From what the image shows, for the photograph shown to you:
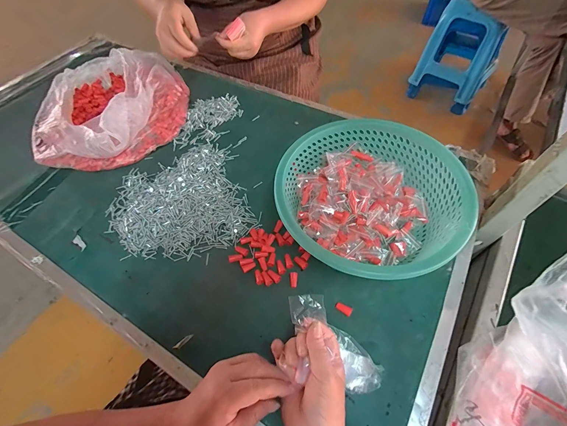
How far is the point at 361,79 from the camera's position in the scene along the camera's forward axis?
6.221 feet

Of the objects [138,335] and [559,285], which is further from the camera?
[138,335]

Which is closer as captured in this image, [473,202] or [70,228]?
[473,202]

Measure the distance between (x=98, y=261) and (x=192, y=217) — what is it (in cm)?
17.8

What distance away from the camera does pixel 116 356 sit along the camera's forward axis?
3.724 ft

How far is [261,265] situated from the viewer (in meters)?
0.456

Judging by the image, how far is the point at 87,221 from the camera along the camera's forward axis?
539 millimetres

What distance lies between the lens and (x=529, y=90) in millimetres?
1301

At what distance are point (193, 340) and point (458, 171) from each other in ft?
1.512

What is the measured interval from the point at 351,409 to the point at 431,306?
0.180 meters

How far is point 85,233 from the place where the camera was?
1.737 ft

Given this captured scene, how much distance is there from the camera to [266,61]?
0.758 m

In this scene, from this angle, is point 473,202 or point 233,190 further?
point 233,190

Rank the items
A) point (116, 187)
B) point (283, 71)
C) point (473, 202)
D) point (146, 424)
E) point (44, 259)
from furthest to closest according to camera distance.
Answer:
point (283, 71)
point (116, 187)
point (44, 259)
point (473, 202)
point (146, 424)

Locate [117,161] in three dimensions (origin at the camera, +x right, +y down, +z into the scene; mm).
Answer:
(-353, -108, 601)

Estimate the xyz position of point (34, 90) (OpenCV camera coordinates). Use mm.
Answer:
(-673, -330, 765)

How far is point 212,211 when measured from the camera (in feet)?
1.676

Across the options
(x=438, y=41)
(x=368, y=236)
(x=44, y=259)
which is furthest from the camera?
(x=438, y=41)

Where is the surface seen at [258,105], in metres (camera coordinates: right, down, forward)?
(-0.061, -0.264, 0.694)

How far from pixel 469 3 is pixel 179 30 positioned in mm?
1499

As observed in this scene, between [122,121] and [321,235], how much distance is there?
0.457 metres

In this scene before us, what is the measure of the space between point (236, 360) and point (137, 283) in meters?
0.243

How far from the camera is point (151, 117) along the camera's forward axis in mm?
628
